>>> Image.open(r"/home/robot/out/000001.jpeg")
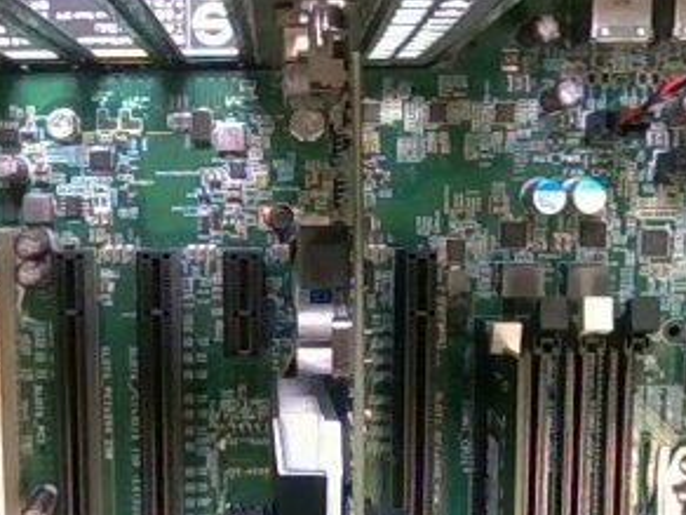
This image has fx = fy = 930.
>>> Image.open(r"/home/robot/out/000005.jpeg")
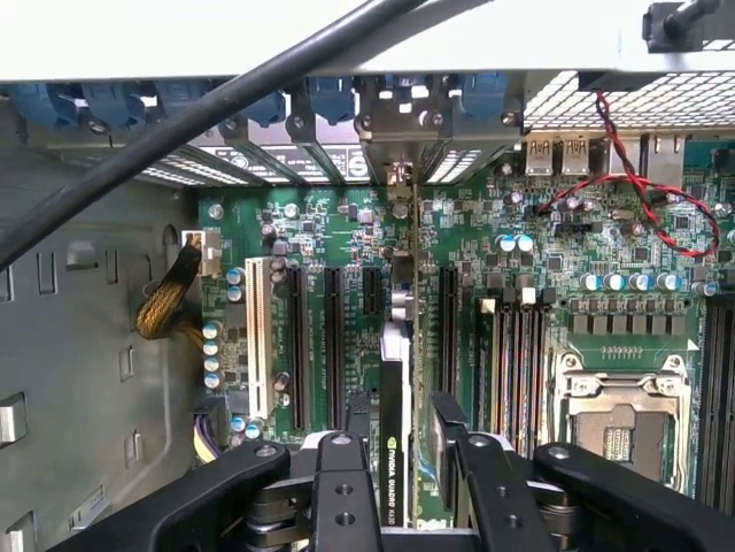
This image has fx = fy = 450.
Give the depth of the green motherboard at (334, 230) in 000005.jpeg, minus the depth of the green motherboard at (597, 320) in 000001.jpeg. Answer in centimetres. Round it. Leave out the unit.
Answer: 3
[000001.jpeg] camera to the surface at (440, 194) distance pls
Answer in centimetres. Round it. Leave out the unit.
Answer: 22
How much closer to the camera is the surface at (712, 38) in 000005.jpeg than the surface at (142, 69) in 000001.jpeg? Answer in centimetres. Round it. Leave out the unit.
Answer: 13
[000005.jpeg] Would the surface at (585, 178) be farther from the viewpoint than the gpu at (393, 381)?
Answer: yes
